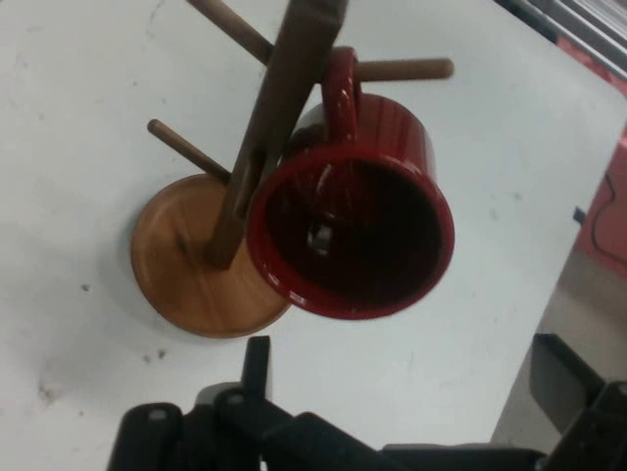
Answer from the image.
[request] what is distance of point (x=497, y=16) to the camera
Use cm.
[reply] approximately 72.8 centimetres
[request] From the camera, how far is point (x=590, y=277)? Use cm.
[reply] approximately 132.7 centimetres
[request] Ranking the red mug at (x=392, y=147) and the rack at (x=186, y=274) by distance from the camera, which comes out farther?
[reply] the rack
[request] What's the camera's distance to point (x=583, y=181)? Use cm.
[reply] approximately 66.8 centimetres
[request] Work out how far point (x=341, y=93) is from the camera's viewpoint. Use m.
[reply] approximately 0.265 metres
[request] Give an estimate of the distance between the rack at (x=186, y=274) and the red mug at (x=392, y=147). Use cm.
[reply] approximately 27.6 centimetres
